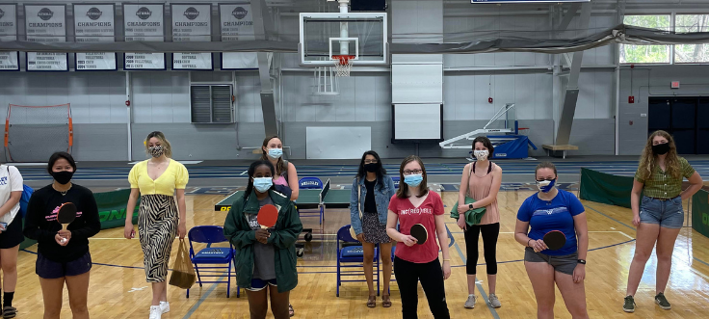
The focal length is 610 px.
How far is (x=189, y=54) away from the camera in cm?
2226

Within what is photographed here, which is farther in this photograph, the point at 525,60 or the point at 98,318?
the point at 525,60

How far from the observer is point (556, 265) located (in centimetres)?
419

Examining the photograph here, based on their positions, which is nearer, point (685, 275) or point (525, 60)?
point (685, 275)

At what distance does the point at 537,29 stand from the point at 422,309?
18.0 m

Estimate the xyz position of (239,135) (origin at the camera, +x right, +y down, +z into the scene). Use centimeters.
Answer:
(-429, -90, 2307)

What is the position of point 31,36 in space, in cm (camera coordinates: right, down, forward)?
(-971, -372, 1897)

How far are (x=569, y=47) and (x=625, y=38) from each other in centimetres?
135

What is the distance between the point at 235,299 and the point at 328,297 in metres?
0.98

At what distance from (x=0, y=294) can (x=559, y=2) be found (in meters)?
11.5

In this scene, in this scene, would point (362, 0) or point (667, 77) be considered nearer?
point (362, 0)

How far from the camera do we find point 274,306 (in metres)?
4.31

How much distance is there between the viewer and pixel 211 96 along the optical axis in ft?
74.3

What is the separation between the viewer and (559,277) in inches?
165

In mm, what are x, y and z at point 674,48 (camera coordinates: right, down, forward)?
(12139, -4201, 22349)

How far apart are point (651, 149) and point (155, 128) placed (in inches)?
797

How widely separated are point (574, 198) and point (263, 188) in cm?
214

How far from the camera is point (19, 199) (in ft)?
18.9

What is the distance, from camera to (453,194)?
556 inches

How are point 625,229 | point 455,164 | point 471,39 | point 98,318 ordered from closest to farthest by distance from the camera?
point 98,318 → point 625,229 → point 471,39 → point 455,164

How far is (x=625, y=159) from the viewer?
2139cm

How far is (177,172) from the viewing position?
5650 mm

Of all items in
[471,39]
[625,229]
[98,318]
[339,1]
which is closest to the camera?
[98,318]
